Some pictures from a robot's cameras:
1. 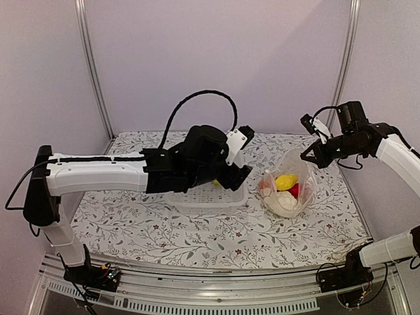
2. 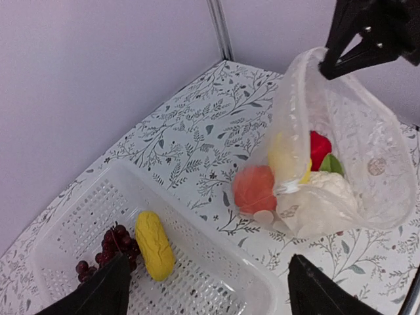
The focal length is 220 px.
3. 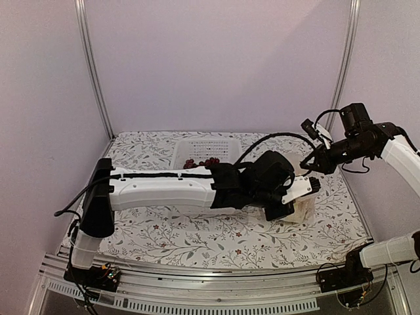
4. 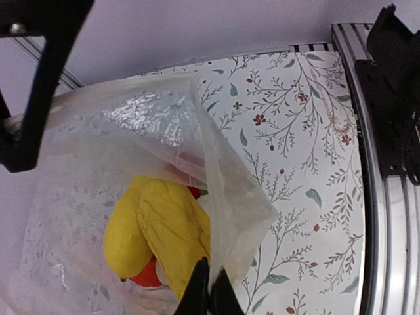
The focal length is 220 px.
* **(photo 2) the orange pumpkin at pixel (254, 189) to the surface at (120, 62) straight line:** 44.9 centimeters.
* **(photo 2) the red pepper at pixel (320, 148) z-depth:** 28.5 centimeters.
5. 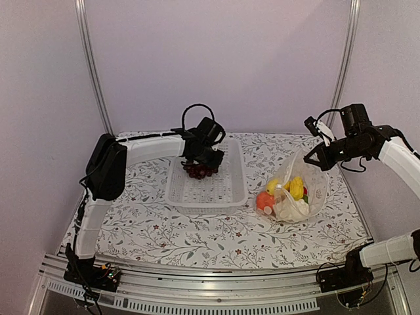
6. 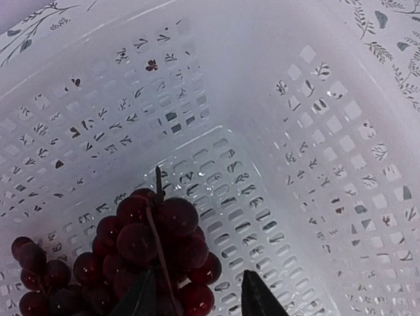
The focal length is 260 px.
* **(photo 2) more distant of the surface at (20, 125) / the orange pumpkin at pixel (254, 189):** The surface at (20, 125).
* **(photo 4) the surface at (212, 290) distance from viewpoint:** 7.0 centimeters.
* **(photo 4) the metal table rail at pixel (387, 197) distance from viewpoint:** 21.1 centimeters.
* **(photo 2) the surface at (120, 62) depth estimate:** 50.4 centimeters.
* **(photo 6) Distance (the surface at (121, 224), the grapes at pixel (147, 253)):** 2.6 centimeters.
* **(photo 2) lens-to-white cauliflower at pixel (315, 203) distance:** 23.0 centimeters.
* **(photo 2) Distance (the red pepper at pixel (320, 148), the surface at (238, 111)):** 27.4 centimeters.
